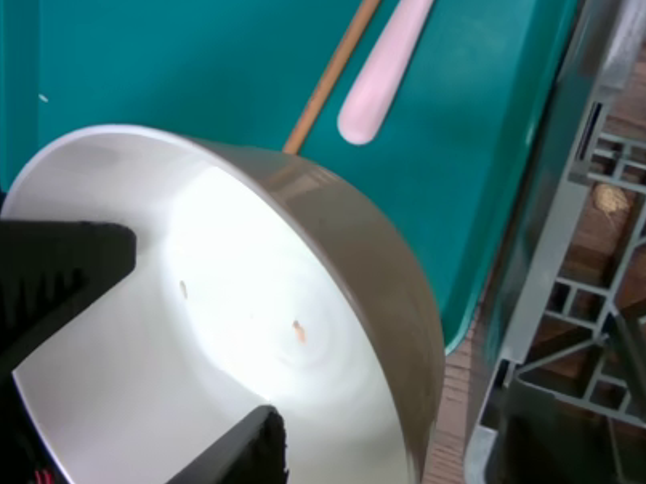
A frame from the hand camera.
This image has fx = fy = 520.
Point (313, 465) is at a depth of 15.5 cm.
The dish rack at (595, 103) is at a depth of 14.4 cm.
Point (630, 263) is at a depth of 24.0 cm.
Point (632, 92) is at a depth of 21.9 cm.
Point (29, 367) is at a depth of 15.0 cm.
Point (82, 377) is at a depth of 15.9 cm.
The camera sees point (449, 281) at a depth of 27.7 cm.
